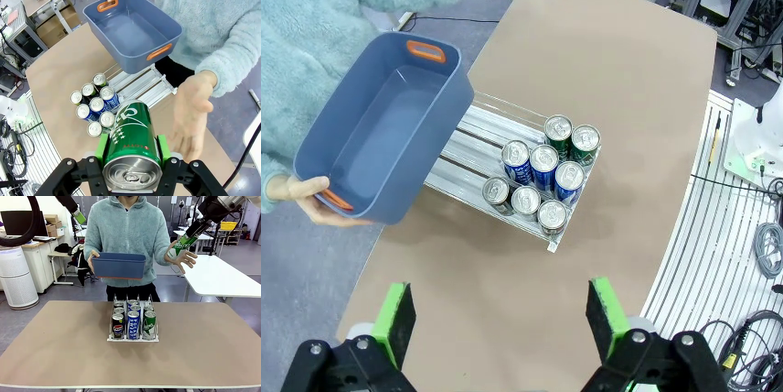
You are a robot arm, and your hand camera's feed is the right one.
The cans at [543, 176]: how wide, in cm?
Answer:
4.1
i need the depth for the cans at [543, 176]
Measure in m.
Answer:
0.594
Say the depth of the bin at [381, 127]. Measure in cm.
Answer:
58.3
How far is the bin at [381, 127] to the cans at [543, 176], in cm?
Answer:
31.3
